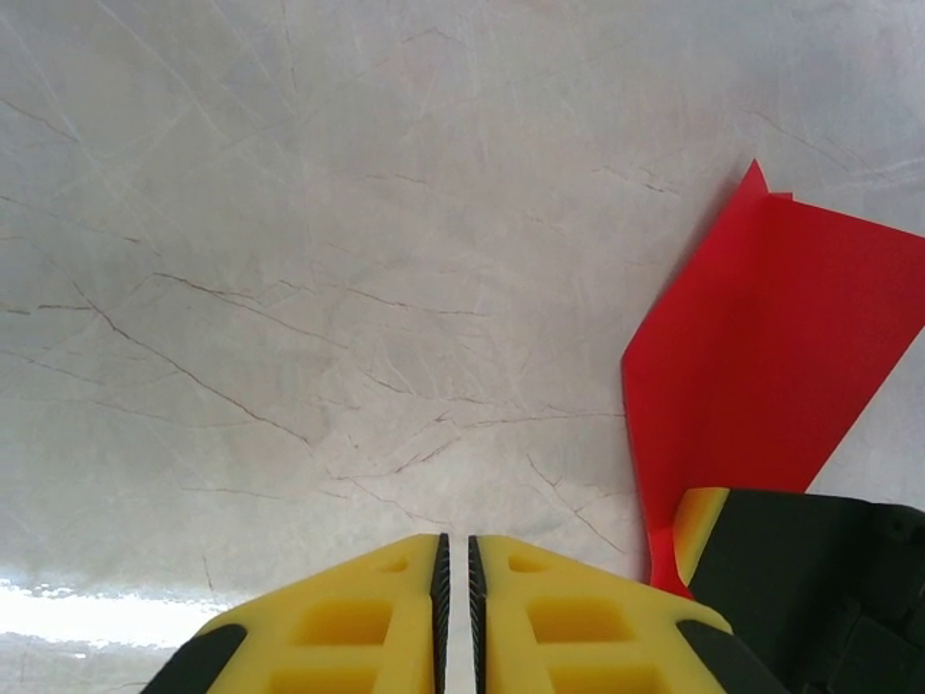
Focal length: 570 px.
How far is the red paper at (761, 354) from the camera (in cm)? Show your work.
Physical span ~ 13.4 cm
Edges: (645, 522), (856, 218)
Span in pixels = sqrt((856 - 645)**2 + (522 - 218)**2) = 370 px
Distance = focal length * physical span / span in pixels = 570 * 13.4 / 370 = 20.6 cm
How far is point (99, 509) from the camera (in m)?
0.131
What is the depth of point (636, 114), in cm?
19.1
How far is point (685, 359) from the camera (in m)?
0.211
